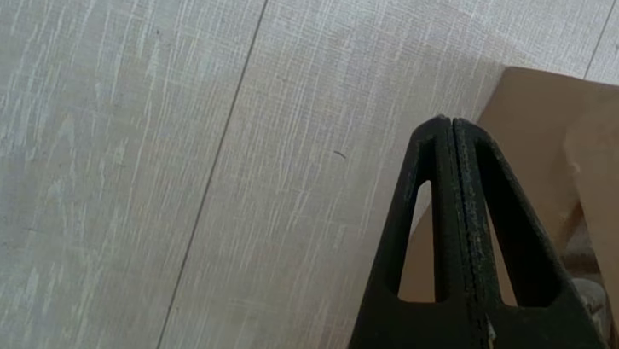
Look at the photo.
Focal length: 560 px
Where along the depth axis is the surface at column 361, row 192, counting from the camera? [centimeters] 33.2 centimeters
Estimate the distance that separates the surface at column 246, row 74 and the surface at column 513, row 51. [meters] 0.160 meters
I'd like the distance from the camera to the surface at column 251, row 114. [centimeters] 30.8 centimeters
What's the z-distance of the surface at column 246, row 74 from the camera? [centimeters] 30.1 centimeters
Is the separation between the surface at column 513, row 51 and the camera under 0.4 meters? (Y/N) Y
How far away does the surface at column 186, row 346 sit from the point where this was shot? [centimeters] 34.2 centimeters
